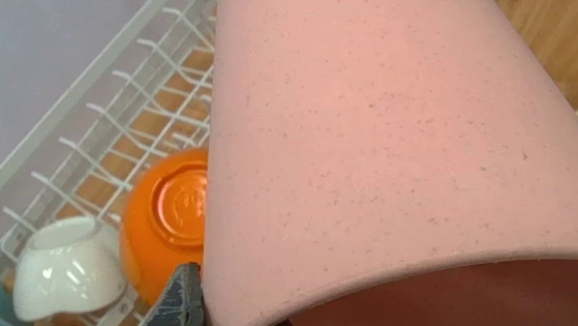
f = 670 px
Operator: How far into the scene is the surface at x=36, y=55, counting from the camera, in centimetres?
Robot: It's roughly 62.8 cm from the lens.
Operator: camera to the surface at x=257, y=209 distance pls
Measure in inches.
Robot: It's 4.3 in away.
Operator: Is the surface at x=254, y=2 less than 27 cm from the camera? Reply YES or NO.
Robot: YES.
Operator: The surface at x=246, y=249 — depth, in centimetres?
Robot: Close to 10.7 cm.
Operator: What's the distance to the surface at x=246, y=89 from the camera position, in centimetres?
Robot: Maybe 13.3 cm.
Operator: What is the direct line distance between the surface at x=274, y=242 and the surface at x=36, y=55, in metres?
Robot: Straight line: 0.588 m.
